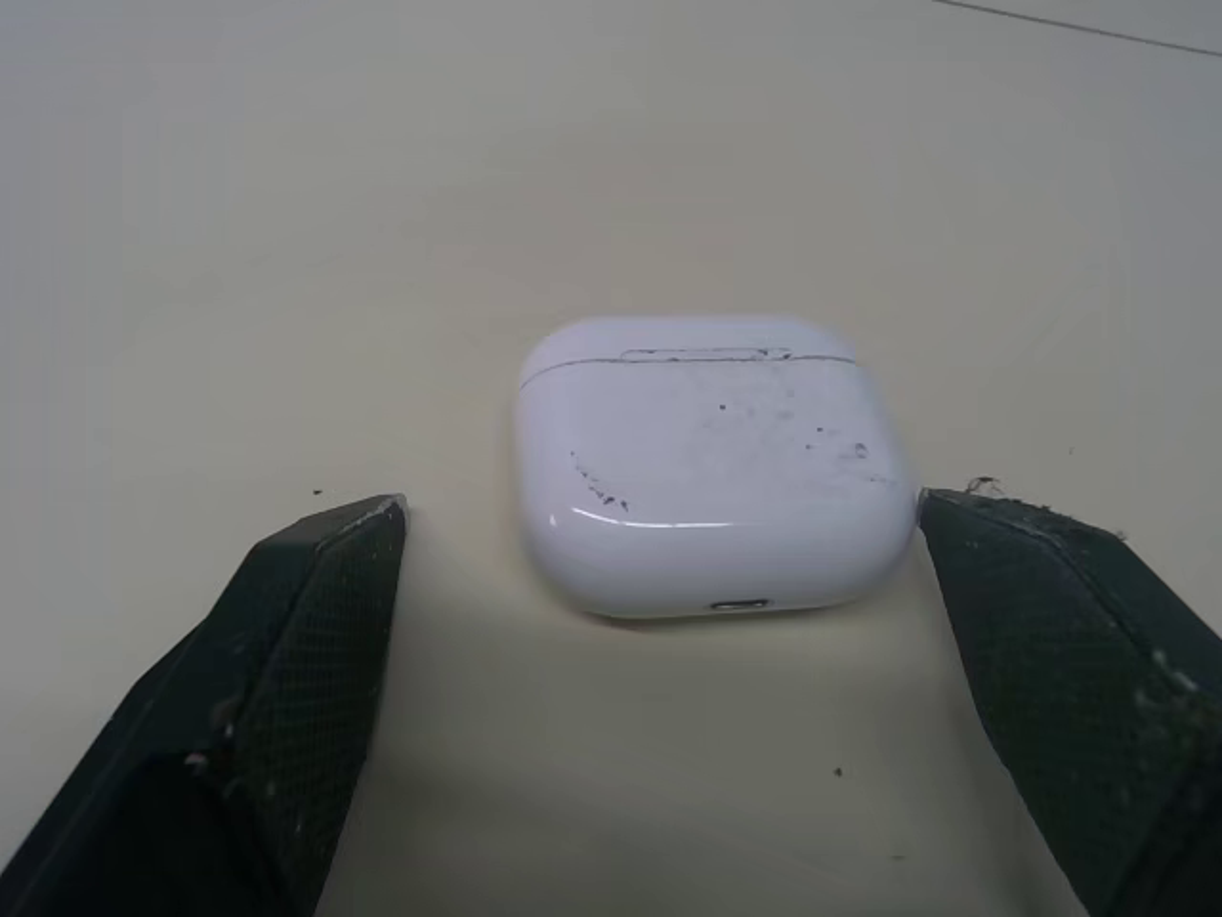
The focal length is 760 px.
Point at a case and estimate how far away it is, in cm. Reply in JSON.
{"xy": [709, 463], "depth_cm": 9.3}
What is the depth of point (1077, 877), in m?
0.067
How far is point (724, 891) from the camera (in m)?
0.081
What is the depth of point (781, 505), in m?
0.090
